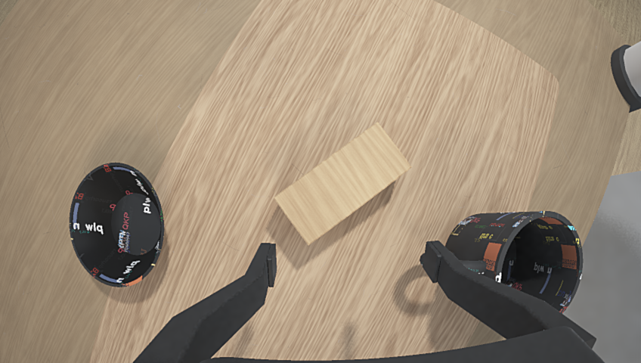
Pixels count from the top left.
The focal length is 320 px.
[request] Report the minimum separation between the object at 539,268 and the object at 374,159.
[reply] 6cm
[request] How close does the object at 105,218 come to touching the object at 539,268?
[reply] 19cm
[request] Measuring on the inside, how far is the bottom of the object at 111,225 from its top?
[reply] 4cm
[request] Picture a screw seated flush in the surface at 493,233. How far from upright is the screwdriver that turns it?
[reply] 90°
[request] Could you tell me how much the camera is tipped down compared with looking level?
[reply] 84°
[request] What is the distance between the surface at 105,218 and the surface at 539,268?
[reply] 39cm
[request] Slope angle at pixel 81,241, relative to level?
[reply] 63°
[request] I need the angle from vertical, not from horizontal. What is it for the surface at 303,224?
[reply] 90°
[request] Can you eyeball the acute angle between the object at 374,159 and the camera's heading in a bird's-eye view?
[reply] 49°
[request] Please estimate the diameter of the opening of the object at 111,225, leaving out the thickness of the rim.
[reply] 10cm
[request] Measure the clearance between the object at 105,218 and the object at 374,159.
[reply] 9cm
